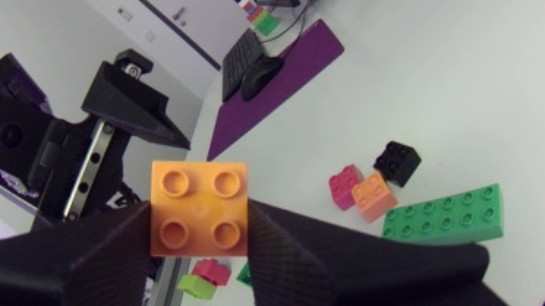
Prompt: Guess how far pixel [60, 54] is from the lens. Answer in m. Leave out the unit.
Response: 1.664

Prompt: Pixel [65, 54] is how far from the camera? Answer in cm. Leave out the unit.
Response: 170.1

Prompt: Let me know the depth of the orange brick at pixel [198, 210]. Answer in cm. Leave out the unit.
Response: 10.5

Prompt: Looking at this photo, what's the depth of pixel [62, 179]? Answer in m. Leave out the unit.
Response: 0.171

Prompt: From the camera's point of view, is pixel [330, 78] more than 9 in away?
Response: yes

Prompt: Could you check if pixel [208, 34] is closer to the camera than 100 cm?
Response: no

